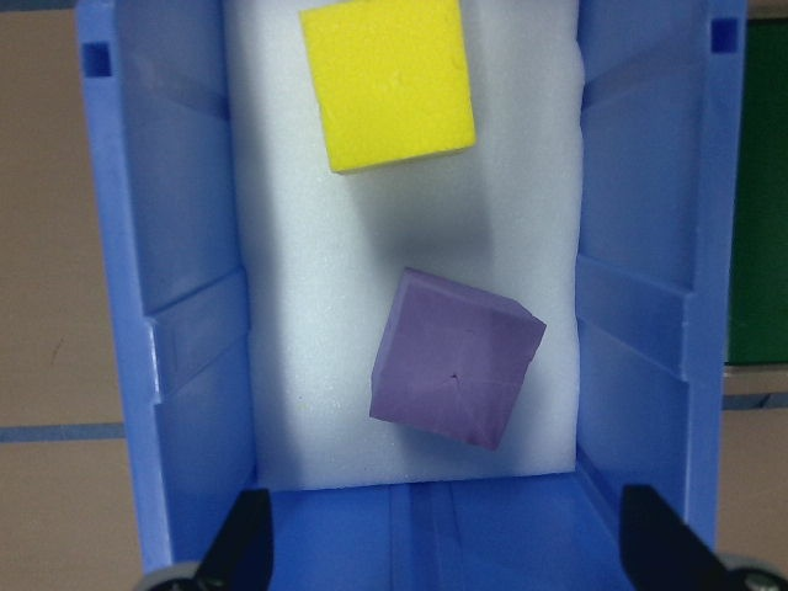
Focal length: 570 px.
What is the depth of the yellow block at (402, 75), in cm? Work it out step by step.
Physical span ≈ 5.9 cm
Endpoints: (315, 93), (466, 63)
Apparent span = √((466 − 315)² + (93 − 63)²) = 154 px
Depth = focal length × physical span ÷ apparent span = 570 × 5.9 ÷ 154 = 21.8 cm
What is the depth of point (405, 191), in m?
0.29
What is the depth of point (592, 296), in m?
0.27
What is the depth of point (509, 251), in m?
0.29
